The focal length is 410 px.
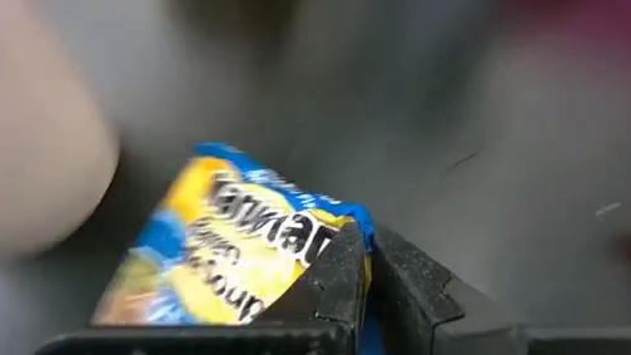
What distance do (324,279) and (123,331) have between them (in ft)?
0.135

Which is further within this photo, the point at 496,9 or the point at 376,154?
the point at 496,9

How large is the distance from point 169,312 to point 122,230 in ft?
0.228

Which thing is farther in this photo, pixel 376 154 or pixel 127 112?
pixel 127 112

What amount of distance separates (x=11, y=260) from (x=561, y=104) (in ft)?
0.995

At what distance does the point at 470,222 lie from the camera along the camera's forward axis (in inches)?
7.76

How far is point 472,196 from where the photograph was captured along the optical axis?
0.203 metres

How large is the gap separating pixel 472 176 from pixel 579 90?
0.089 meters

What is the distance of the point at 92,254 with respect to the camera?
204mm

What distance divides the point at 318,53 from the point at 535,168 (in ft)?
0.467

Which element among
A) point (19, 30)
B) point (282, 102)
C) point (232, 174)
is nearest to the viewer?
point (19, 30)

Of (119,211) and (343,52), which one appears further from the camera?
(343,52)

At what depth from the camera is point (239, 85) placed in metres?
0.246

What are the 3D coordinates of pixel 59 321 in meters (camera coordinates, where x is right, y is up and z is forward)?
(-0.118, -0.066, 0.190)

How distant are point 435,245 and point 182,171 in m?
0.137

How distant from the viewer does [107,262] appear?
20.2 centimetres

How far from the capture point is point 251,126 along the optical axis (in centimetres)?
23.2

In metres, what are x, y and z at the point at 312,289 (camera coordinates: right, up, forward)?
(0.000, -0.019, 0.069)

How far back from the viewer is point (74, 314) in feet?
0.628

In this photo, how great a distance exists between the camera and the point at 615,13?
253 mm

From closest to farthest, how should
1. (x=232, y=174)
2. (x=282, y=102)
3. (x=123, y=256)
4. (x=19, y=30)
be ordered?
(x=19, y=30) < (x=232, y=174) < (x=123, y=256) < (x=282, y=102)

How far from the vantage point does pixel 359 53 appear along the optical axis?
0.251 metres

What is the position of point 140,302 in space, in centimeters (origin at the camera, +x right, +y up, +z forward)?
(-7.1, -5.1, 16.8)
